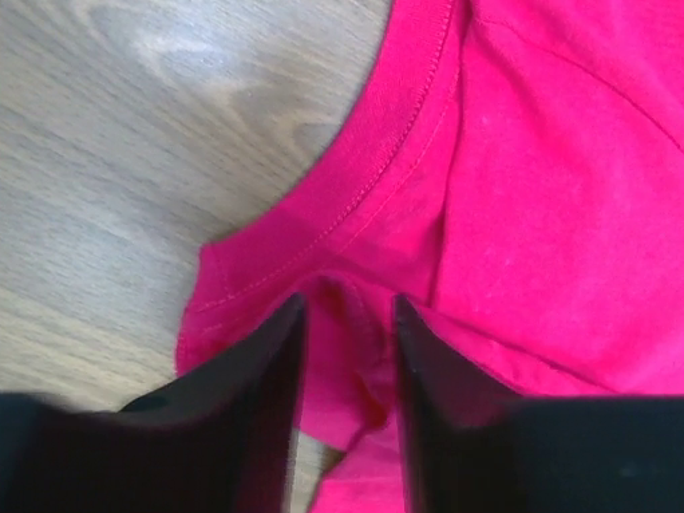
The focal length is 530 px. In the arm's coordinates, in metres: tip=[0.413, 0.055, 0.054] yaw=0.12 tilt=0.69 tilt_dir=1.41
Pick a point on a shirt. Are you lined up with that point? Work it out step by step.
Shirt: pixel (607, 180)
Spot straight below the gripper: (335, 285)
Gap right in the picture ≈ 0.097 m
Gap up in the picture ≈ 0.032 m
Picture right, in the arm's axes = (cos(yaw), sin(yaw)) = (cos(0.12), sin(0.12)) = (0.993, 0.120)
Picture up, in the arm's axes = (-sin(yaw), cos(yaw)) = (-0.120, 0.993)
Move = gap right × picture right + gap up × picture up = 0.097 × (0.993, 0.120) + 0.032 × (-0.120, 0.993) = (0.092, 0.043) m
Target = tip + move = (0.413, 0.055) + (0.092, 0.043) = (0.505, 0.098) m
Distance to move = √(0.092² + 0.043²) = 0.102 m
Lined up (within 0.02 m)? 0.102 ≥ 0.02, so no
